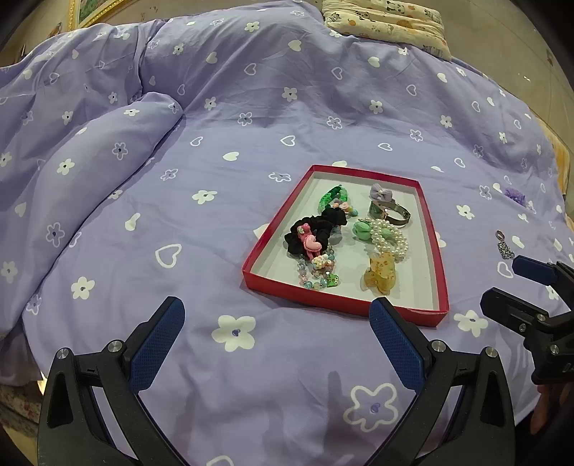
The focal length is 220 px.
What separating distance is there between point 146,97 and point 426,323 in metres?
0.856

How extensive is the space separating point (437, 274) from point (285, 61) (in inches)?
23.28

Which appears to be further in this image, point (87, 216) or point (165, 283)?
point (87, 216)

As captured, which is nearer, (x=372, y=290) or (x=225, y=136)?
(x=372, y=290)

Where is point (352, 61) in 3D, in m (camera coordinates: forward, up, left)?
(0.447, 0.486, -0.209)

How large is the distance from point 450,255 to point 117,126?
70.8 centimetres

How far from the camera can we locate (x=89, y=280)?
0.229 m

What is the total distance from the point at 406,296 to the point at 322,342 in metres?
0.105

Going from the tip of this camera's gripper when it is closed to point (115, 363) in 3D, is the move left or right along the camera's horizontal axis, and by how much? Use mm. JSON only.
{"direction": "left", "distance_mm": 56}

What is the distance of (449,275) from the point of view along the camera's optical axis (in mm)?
210

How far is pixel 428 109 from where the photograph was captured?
18.37 inches

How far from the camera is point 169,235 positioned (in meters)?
0.299

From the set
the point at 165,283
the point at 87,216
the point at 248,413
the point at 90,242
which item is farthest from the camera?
the point at 87,216

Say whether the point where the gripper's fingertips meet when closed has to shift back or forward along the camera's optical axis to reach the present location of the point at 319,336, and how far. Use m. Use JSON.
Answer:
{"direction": "forward", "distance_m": 0.052}

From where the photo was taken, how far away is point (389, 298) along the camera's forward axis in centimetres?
20.4

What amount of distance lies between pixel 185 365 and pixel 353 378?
0.493ft

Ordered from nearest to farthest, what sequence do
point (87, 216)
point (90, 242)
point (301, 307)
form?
point (301, 307) → point (90, 242) → point (87, 216)

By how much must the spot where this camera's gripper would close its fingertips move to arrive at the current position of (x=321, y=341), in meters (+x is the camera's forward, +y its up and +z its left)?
(0.048, -0.059, -0.040)

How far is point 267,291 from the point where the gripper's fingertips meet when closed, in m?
0.092

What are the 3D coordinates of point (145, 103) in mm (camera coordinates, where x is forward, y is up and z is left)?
(480, 389, 387)

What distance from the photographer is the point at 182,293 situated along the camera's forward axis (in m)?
0.225

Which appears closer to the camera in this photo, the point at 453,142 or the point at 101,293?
the point at 101,293

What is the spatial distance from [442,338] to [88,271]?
0.449 meters

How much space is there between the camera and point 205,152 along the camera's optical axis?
492mm

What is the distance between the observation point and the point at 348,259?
0.255 meters

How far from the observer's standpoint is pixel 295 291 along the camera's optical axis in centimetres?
20.4

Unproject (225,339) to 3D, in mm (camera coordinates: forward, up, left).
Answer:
(190, -98, 48)
